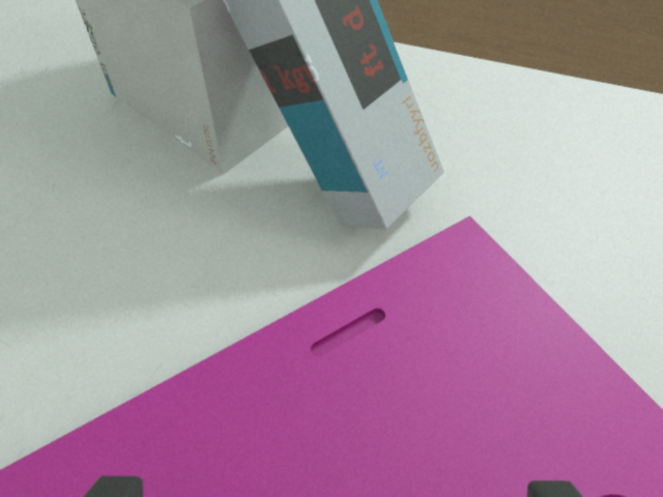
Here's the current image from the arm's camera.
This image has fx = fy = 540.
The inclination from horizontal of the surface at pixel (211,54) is 90°.
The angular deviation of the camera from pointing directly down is 35°.
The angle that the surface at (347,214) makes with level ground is 90°.
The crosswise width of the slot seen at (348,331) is 0.6 cm.
